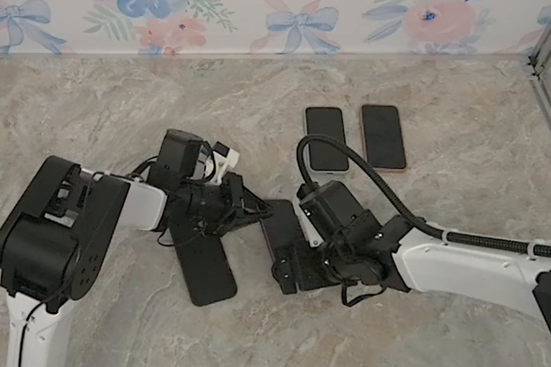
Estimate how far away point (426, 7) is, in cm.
118.5
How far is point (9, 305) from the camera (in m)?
0.596
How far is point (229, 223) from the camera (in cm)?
93.4
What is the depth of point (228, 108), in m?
1.155
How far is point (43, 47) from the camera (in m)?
1.253
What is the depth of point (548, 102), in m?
1.220
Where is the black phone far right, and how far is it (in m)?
(384, 149), 1.086 m
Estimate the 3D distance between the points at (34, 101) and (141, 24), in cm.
26.0
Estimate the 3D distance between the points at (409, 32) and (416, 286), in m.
0.703
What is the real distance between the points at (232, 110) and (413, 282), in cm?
57.3
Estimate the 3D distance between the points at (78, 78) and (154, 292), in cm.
48.4
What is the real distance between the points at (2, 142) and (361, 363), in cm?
71.8
